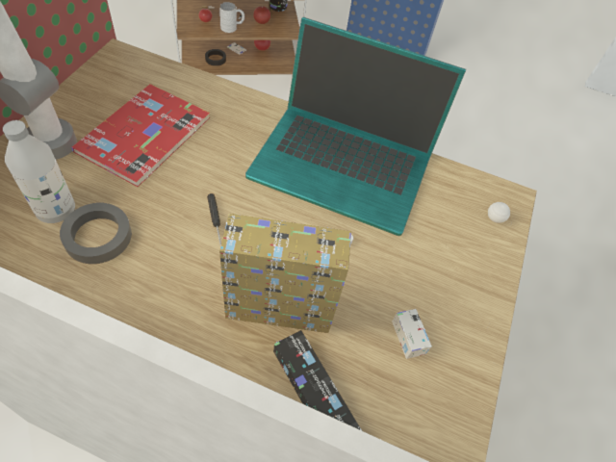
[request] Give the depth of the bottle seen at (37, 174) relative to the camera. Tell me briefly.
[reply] Around 30.9 in.
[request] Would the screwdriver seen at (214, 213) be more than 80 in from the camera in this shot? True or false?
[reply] false
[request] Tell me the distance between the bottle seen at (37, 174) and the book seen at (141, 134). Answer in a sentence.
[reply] It's about 10.1 in.
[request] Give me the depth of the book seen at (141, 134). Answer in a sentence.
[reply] Its depth is about 39.3 in.
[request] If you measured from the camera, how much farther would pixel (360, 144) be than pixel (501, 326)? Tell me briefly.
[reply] 7.7 in behind.
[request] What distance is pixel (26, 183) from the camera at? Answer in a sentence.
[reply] It's roughly 31.2 in from the lens.
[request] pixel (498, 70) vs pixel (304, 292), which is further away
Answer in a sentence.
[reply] I'd go with pixel (498, 70).
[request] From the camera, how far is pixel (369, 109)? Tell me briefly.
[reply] Estimated at 40.2 in.
